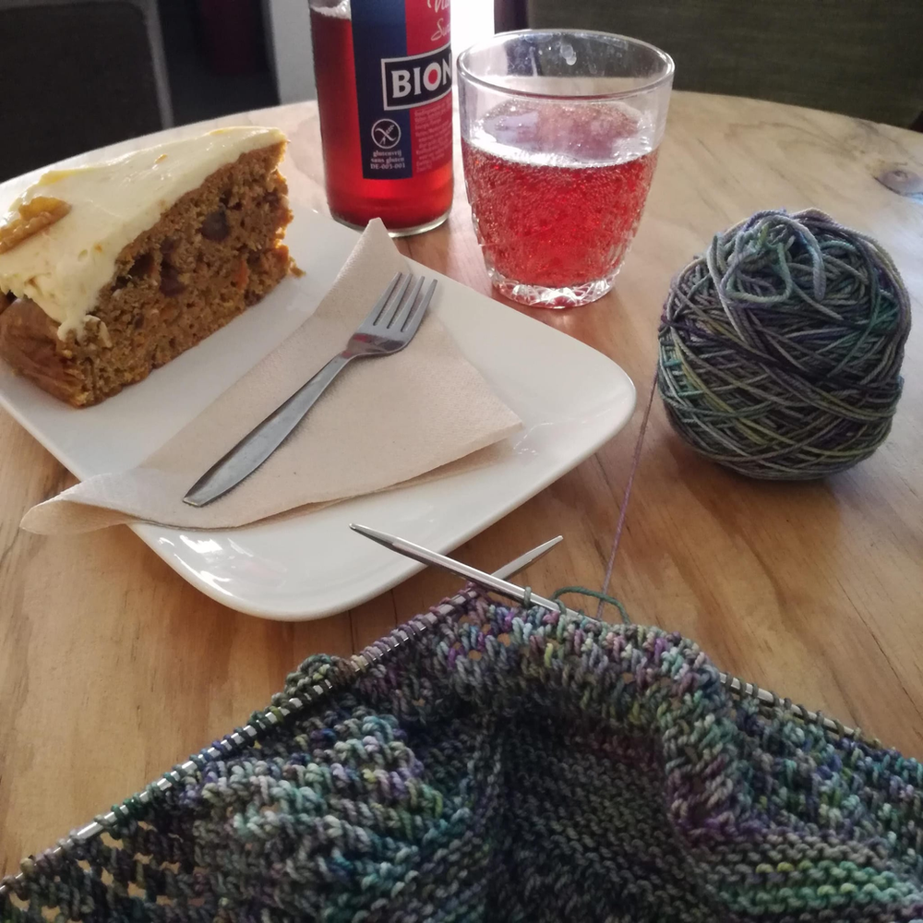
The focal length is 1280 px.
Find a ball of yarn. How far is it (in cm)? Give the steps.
Location: (785, 346)
Edges: (744, 473), (827, 215)
Apparent size = √((827 - 744)² + (473 - 215)²) = 271 px
Real size ≈ 7.6 cm
Distance from the camera = focal length · real size / apparent size = 1280 · 7.6 / 271 = 35.9 cm
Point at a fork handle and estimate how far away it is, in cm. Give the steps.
Location: (264, 437)
Edges: (190, 505), (354, 353)
Apparent size = √((354 - 190)² + (505 - 353)²) = 224 px
Real size ≈ 6.7 cm
Distance from the camera = focal length · real size / apparent size = 1280 · 6.7 / 224 = 38.3 cm
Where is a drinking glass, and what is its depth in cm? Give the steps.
Location: (560, 157)
Edges: (546, 306), (571, 32)
Apparent size = √((571 - 546)² + (306 - 32)²) = 275 px
Real size ≈ 9.6 cm
Distance from the camera = focal length · real size / apparent size = 1280 · 9.6 / 275 = 44.7 cm
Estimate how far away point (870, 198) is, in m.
0.52
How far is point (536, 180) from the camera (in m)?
0.43
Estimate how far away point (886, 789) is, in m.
0.29
